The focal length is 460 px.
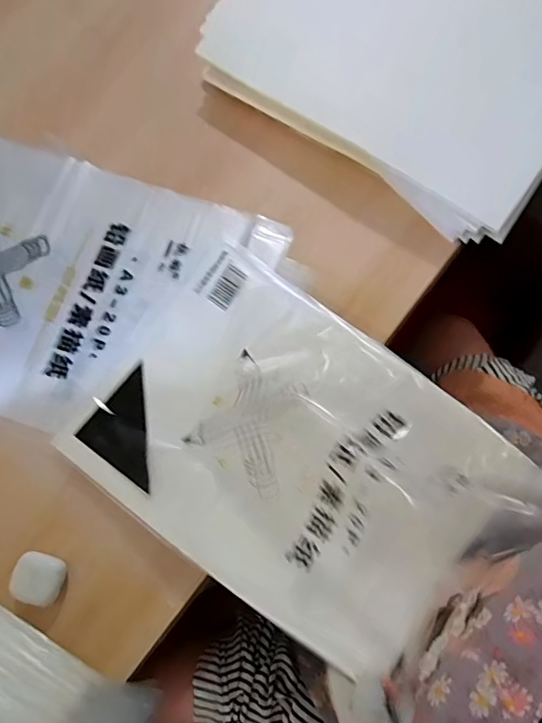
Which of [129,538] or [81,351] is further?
[81,351]

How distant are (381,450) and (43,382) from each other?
15.33 inches

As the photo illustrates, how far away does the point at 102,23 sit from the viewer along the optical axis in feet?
2.409

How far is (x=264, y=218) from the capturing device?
59.9 centimetres

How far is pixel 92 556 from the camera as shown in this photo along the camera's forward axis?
46.5 cm

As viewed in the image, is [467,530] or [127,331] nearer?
[467,530]

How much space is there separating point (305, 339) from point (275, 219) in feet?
0.594

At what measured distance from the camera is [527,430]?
0.526 meters

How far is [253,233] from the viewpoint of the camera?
0.595m

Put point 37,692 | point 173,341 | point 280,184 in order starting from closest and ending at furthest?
point 37,692 < point 173,341 < point 280,184

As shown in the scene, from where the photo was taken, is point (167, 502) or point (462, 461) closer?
point (462, 461)

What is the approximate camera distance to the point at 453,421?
0.415m

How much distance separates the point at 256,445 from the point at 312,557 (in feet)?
0.410

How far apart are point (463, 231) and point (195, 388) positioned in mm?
351

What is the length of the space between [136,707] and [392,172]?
0.620 meters

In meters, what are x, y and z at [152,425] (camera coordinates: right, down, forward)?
(-0.128, 0.079, 0.515)

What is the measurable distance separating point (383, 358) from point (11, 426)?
0.414 meters

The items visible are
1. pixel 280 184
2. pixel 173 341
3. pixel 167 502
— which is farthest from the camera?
pixel 280 184

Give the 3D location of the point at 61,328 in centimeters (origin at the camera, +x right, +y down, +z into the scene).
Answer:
(-23.9, -2.6, 57.7)

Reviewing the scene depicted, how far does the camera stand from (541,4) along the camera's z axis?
62.8 centimetres

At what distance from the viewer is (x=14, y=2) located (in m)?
0.771

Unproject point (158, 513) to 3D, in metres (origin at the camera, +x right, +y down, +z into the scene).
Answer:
(-0.115, 0.162, 0.463)

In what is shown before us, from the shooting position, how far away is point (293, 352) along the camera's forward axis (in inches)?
19.28
